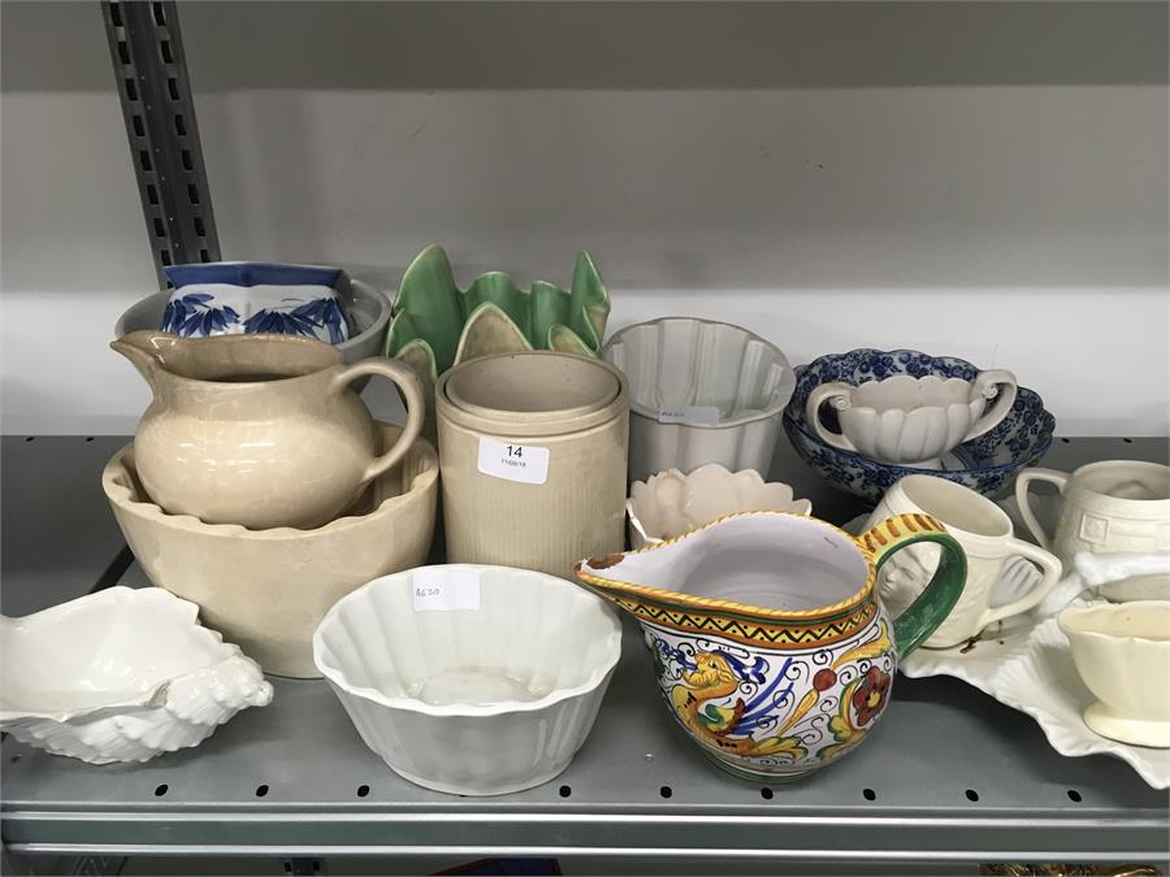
[request] Does the majolica jug seen at (778, 633) fit in 10 centimeters of space side to side? Answer in JSON.
[reply] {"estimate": false}
[request] Could you figure out which of the majolica jug seen at (778, 633) and the white ribbed bowl seen at (480, 658) is farther away? Answer in JSON.
[reply] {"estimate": "white ribbed bowl"}
[request] Is the white ribbed bowl seen at (480, 658)'s width bigger than 10 centimeters? Answer in JSON.
[reply] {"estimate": true}
[request] Estimate the actual length of the blue and white china bowl seen at (957, 465). (in cm) Answer in JSON.
[reply] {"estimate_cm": 22.0}
[request] i need the depth for the blue and white china bowl seen at (957, 465)
(in cm) Answer in JSON.
[reply] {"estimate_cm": 115.7}
